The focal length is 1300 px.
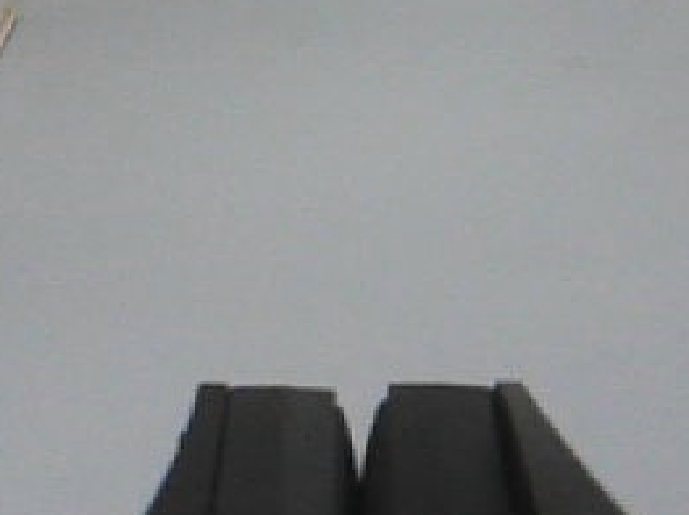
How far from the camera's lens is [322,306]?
1437 millimetres

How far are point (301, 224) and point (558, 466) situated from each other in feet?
4.654

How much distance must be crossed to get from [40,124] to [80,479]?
0.598 meters

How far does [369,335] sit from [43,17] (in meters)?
0.819

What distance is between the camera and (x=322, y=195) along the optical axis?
5.177ft

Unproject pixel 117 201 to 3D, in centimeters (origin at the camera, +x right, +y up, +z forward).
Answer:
(-27.4, 6.9, 158.1)

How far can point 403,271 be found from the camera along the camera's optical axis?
147.2 centimetres

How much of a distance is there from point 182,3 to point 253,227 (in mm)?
534

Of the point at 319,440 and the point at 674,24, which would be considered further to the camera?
the point at 674,24

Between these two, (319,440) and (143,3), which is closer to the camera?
(319,440)

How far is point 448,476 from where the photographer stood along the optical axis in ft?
0.404

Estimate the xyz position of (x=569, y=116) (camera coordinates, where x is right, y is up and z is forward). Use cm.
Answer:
(29.2, 18.2, 168.2)

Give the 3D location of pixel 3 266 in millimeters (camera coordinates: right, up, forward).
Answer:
(-386, -9, 1499)

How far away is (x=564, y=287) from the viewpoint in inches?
56.94

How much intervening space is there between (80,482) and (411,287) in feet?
1.355

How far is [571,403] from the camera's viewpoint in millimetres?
1321

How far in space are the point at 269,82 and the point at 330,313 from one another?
1.504 ft

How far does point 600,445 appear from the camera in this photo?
128.2 centimetres

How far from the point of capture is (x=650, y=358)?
136.4 cm

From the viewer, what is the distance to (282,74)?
1772 mm
